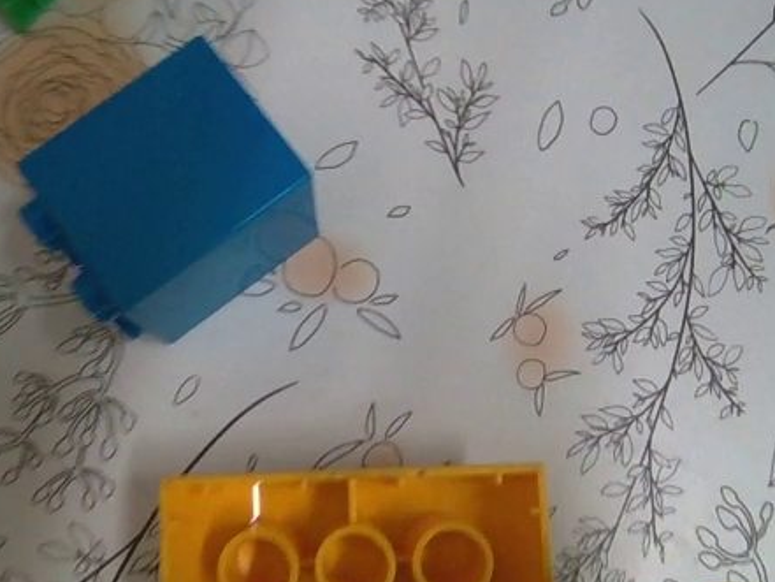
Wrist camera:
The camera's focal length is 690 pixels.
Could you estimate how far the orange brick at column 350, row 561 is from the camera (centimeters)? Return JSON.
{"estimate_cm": 12}
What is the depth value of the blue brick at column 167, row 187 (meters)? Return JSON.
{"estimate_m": 0.11}
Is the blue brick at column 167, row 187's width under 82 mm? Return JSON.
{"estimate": true}
